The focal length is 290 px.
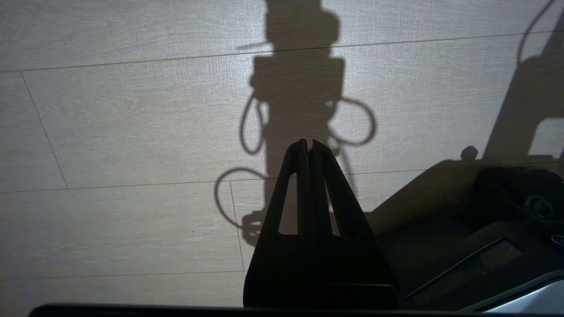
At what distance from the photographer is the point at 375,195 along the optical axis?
484 millimetres

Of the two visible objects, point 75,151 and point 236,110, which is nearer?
point 236,110

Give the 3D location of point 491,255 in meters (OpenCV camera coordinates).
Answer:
(0.209, 0.092, 0.284)

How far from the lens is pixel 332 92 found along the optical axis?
42.1 centimetres

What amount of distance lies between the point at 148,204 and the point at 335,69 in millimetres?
386

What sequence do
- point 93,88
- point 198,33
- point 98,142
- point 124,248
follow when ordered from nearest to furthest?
1. point 198,33
2. point 93,88
3. point 98,142
4. point 124,248

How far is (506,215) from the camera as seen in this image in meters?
0.377

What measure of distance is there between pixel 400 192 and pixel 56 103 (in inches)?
22.36

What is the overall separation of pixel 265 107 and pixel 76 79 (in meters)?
0.284

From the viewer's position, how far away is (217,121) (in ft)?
1.445

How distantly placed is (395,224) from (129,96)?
485 mm

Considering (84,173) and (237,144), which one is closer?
(237,144)

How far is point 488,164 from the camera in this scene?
0.458 metres

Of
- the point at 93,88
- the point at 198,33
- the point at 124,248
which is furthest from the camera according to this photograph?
the point at 124,248

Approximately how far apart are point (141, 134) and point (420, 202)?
18.68 inches

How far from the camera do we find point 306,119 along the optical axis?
0.437 meters

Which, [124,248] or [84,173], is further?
[124,248]

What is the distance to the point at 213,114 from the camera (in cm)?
43.6

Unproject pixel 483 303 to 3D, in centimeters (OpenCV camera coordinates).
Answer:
(18.3, 12.8, 25.9)

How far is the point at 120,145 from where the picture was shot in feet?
1.512

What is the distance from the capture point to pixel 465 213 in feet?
1.601

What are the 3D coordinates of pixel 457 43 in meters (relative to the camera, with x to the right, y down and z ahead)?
(0.242, -0.165, 0.392)

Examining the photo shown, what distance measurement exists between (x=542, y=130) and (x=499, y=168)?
84 mm
